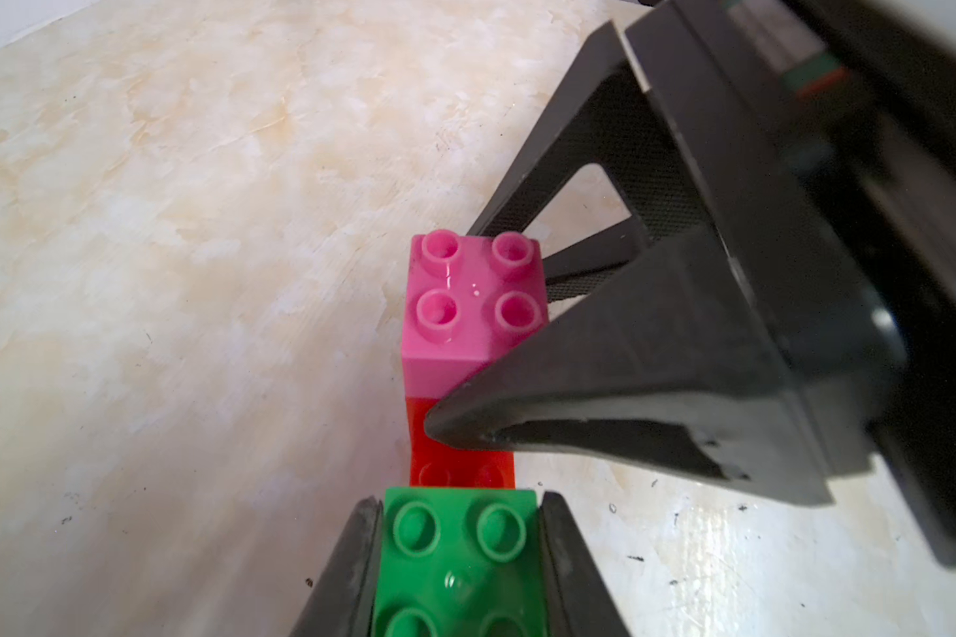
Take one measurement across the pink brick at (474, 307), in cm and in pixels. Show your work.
Real size ~ 3.1 cm
Opposite edges: (472, 375), (477, 237)
Apparent size = sqrt((477 - 472)**2 + (375 - 237)**2) = 138 px
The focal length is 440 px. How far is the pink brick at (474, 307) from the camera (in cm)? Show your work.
Depth = focal length * real size / apparent size = 440 * 3.1 / 138 = 9.9 cm
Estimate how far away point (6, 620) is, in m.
0.153
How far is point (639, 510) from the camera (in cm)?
18.1
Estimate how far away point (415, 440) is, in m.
0.110
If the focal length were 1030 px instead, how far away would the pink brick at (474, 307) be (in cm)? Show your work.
Depth = focal length * real size / apparent size = 1030 * 3.1 / 138 = 23.1 cm
